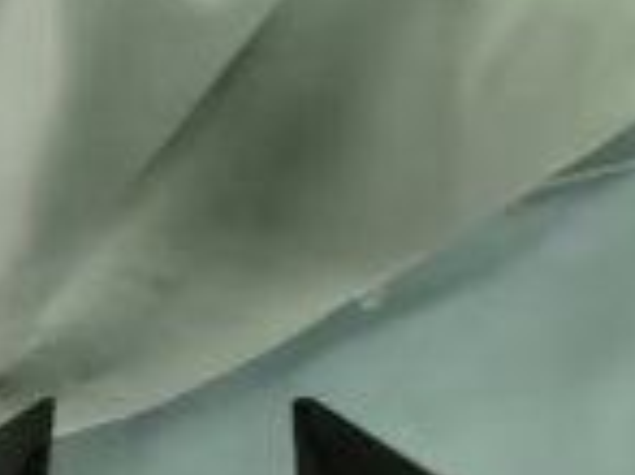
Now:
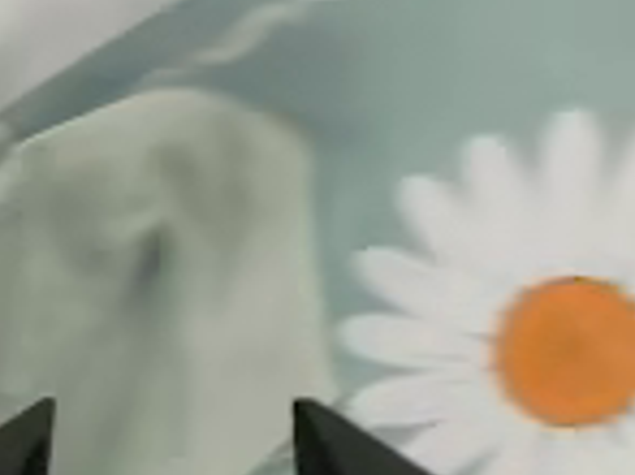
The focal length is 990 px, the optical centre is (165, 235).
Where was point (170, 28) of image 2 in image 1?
out of view
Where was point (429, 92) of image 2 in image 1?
out of view
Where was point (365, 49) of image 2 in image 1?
out of view
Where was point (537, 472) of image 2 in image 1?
out of view
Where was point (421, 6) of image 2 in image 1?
out of view
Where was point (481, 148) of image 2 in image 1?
out of view
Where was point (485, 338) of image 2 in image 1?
out of view
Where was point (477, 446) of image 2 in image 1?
out of view
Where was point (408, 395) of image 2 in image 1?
out of view
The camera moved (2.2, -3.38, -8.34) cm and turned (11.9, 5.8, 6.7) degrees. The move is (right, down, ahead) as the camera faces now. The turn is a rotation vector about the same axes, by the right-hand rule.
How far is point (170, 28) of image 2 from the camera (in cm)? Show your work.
In image 1: out of view, so can't triangulate
Estimated depth ≈ 29.1 cm
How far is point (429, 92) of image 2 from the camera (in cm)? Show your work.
In image 1: out of view, so can't triangulate
Estimated depth ≈ 26.1 cm
